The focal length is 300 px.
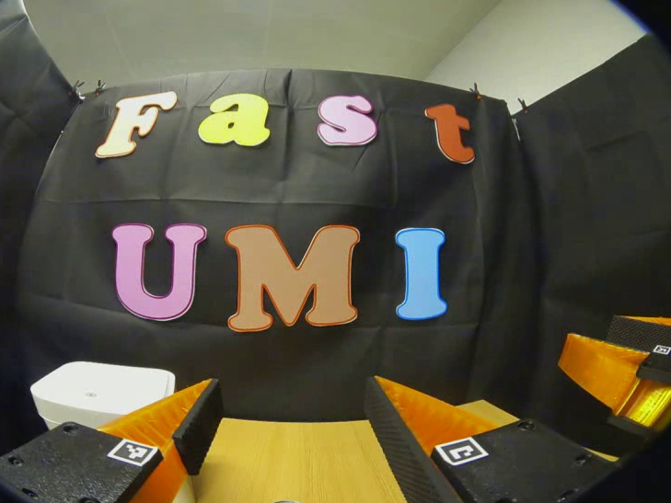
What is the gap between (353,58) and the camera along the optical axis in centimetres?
173.2

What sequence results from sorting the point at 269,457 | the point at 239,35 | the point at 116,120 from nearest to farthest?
the point at 269,457 < the point at 116,120 < the point at 239,35

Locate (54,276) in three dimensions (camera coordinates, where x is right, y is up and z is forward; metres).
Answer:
(-0.866, -0.100, 0.588)

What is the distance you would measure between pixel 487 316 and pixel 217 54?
2459 millimetres

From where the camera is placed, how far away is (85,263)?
625 mm

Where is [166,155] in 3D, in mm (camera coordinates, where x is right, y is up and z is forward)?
(-500, 328, 721)

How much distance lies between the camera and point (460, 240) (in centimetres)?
75.9

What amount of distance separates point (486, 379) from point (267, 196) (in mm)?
853

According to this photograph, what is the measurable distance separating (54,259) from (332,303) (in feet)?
2.904

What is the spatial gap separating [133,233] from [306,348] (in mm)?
589

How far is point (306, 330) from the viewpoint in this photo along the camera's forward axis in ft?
2.304

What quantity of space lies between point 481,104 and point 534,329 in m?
0.883

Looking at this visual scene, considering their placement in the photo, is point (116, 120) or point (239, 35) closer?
point (116, 120)

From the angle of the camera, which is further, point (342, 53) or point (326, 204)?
point (342, 53)

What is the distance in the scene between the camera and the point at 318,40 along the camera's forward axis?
1553 millimetres

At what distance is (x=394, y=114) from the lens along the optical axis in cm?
81.6

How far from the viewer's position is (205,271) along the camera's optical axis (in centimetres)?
68.0

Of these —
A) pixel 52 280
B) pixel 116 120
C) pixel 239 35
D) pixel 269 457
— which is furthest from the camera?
pixel 239 35

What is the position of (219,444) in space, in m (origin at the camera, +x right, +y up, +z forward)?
(-0.251, -0.524, 0.502)

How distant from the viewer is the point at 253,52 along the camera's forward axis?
1631mm

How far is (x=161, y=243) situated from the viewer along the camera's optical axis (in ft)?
2.209

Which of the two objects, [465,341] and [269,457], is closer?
[269,457]

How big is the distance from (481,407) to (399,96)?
1140 mm
